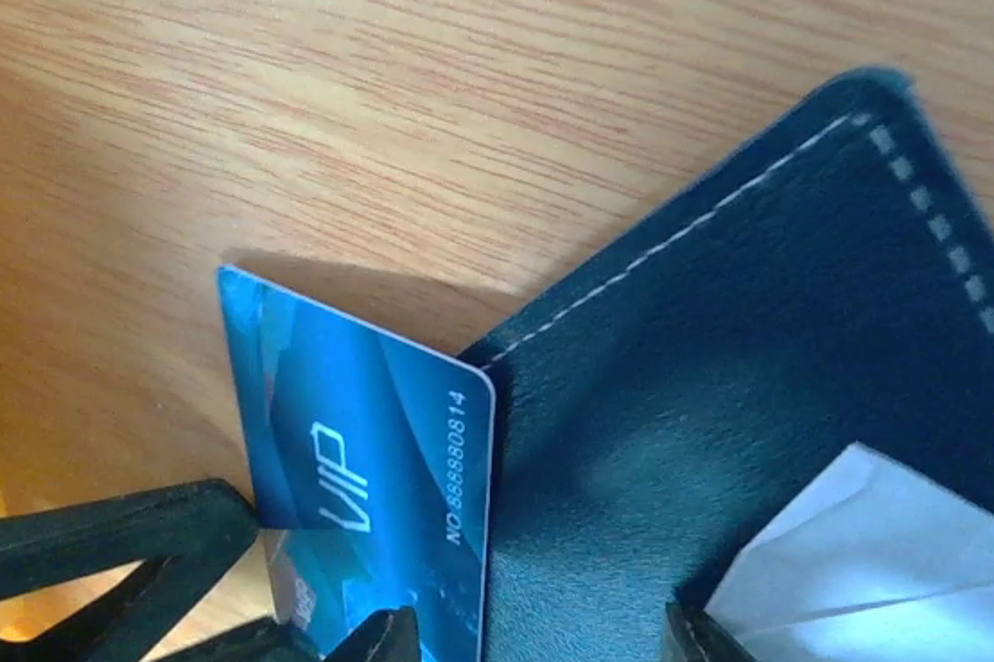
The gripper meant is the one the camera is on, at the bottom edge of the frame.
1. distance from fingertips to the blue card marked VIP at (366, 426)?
0.042 meters from the fingertips.
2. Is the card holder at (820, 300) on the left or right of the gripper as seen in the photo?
right
